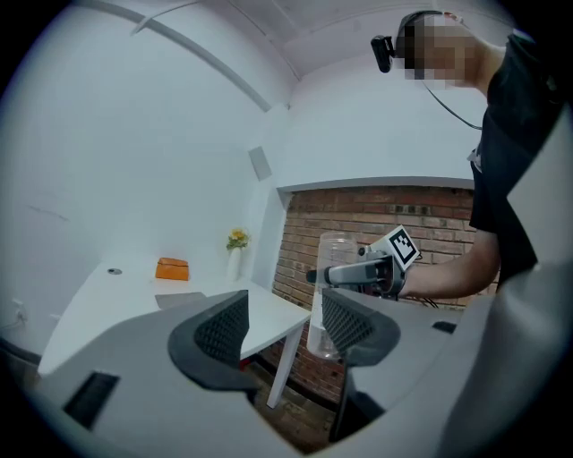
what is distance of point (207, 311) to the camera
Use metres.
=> Roughly 0.056 m.
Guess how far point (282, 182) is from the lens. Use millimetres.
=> 903 mm.
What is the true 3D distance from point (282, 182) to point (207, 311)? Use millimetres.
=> About 920 mm apart.
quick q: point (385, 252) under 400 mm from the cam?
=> yes
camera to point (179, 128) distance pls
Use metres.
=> Roughly 0.515 m from the viewpoint.
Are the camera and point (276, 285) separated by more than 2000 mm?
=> no
